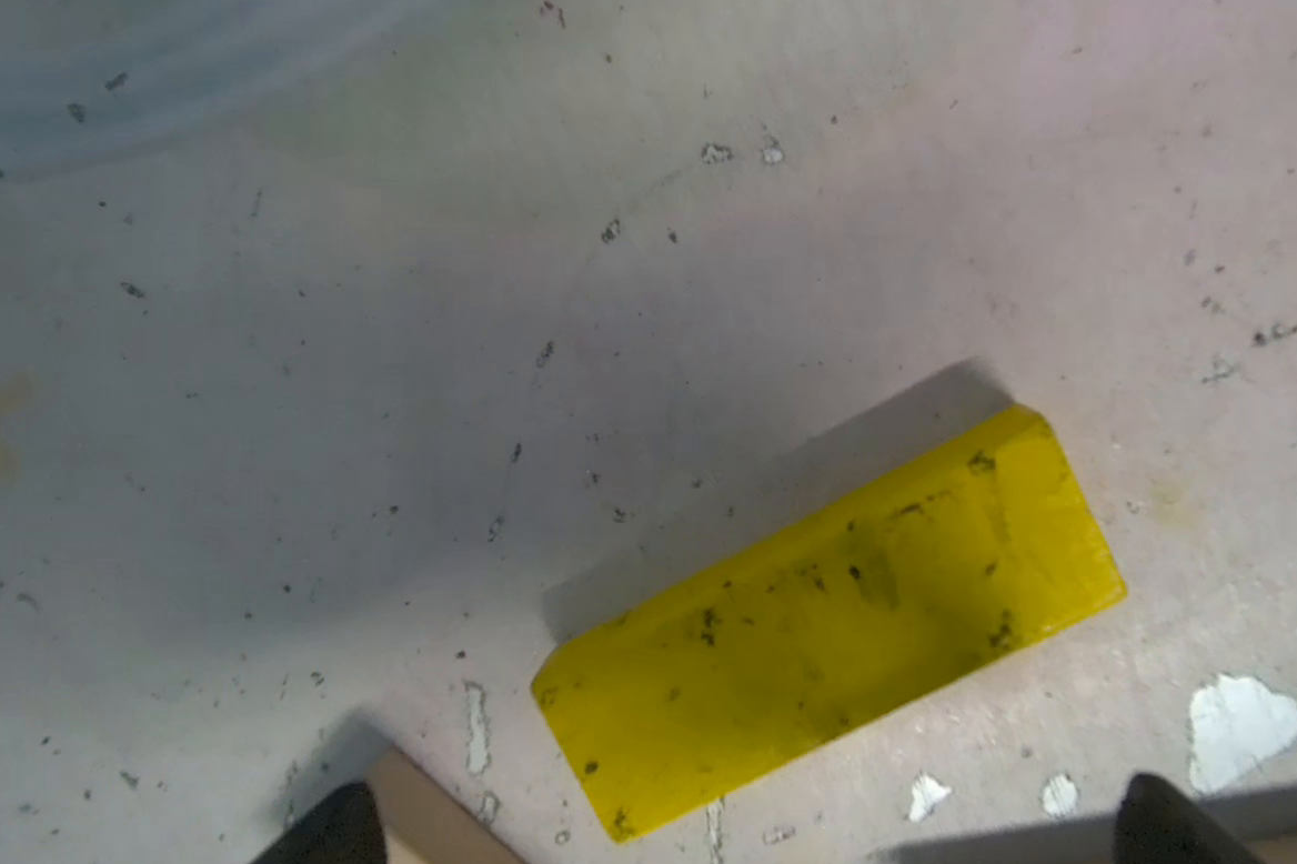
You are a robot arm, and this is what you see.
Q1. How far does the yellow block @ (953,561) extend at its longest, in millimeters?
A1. 90 millimeters

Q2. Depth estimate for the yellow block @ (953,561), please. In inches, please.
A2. 4.5 inches

